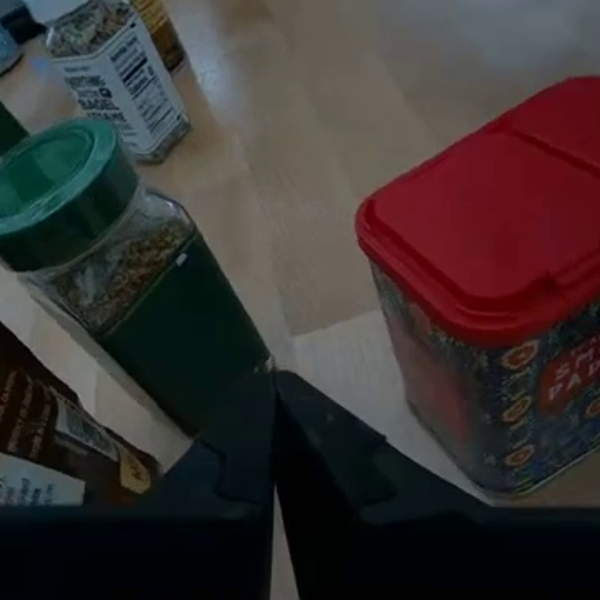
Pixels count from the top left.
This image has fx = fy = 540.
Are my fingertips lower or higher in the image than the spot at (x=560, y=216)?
lower

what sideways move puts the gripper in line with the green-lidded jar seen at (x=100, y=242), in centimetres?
left: 4.0

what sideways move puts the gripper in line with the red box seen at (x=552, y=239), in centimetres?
right: 4.8

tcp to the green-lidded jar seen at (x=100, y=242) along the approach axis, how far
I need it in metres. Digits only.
0.030

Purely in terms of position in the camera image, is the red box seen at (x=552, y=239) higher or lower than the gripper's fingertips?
higher

